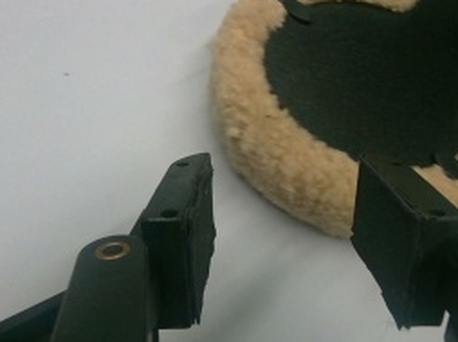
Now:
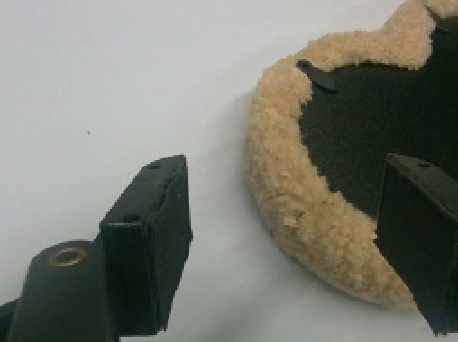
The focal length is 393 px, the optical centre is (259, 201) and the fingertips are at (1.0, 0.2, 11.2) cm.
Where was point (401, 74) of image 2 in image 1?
[383, 14]
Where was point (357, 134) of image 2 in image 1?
[328, 65]
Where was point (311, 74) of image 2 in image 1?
[287, 5]
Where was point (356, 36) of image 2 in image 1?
out of view
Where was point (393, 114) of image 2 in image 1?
[370, 50]
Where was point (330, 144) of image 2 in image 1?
[301, 75]
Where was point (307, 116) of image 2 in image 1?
[274, 41]
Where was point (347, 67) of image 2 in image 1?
[327, 2]
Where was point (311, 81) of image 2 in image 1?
[286, 11]
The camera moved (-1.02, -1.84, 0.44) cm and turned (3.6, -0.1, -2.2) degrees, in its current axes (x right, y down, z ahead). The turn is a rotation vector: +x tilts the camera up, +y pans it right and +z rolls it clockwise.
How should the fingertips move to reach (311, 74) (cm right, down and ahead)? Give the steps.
Match in image 1: (287, 5)
Lens distortion: small
Without the rotation = (287, 5) rotated by (-3.6, 0.1, 2.2) degrees = (294, 36)
Disparity in y = 36 - 74 = -38 px
Pixels from centre = 36 - 201 = -165 px
Depth = (focal length * move down - pixels from centre * move ahead) / disparity = (393 * (-1.84) - (-165) * 0.44) / (-38) = (-723.12 - (-72.6)) / (-38) = -650.52 / (-38) = 17.1 cm
Right of the camera = (x - centre x) * depth / focal length = (311 - 259) * 17.1 / 393 = 2.3 cm
Down from the camera = (y - centre y) * depth / focal length = (74 - 201) * 17.1 / 393 = -5.5 cm
Offset = (right, down, depth) - fingertips = (2.3, -5.5, 17.1) - (1.0, 0.2, 11.2) = (1.3, -5.7, 5.9) cm
Between the fingers? no
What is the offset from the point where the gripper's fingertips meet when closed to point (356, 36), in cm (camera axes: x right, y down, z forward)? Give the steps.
Match in image 1: out of view, so can't triangulate
Depth by eye ≈ 18.4 cm
Right of the camera = (x - centre x) * depth / focal length = (356 - 259) * 18.4 / 393 = 4.5 cm
Down from the camera = (y - centre y) * depth / focal length = (36 - 201) * 18.4 / 393 = -7.7 cm
Offset = (right, down, depth) - fingertips = (4.5, -7.7, 18.4) - (1.0, 0.2, 11.2) = (3.5, -7.9, 7.2) cm
Between the fingers? no
